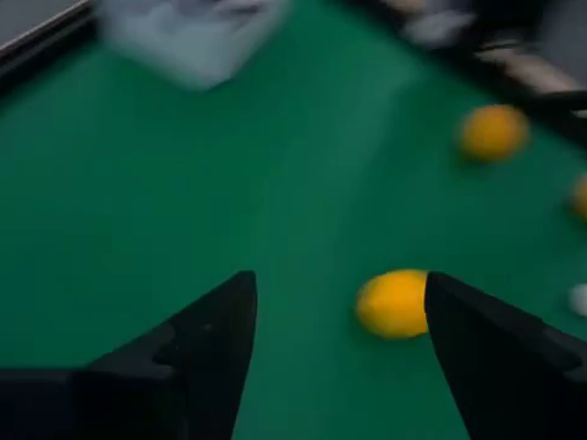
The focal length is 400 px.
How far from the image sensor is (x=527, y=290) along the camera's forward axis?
1.291 ft

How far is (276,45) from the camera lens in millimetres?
469

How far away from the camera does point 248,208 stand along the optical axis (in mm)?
344

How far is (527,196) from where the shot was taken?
0.47m

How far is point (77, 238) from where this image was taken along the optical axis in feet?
0.95

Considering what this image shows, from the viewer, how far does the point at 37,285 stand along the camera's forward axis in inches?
10.49

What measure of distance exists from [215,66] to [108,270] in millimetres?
214

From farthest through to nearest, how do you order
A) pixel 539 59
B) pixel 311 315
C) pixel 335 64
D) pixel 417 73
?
pixel 539 59 → pixel 417 73 → pixel 335 64 → pixel 311 315

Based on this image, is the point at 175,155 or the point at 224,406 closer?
the point at 224,406

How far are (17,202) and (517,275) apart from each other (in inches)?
17.73

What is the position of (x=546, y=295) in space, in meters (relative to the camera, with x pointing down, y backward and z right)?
(0.078, -0.398, 0.263)

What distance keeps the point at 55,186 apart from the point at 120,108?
0.10 m

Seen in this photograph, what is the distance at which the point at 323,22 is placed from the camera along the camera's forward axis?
0.52 m

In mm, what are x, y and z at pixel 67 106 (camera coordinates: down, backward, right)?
(-96, -342, -191)

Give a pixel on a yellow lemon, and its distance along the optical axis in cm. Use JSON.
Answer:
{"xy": [393, 303], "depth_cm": 29.1}

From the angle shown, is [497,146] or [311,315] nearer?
[311,315]

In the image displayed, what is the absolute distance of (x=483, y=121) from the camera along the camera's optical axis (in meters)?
0.46

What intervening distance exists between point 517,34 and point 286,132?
359 mm
